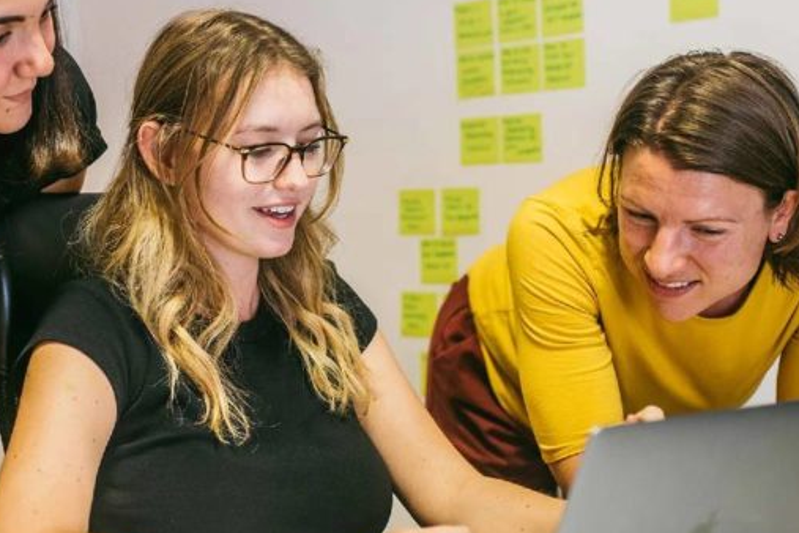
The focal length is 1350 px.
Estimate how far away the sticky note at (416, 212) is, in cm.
287.5
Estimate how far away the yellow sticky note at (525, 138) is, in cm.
266.6
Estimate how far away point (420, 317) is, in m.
2.881
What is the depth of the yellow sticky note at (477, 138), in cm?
275.4
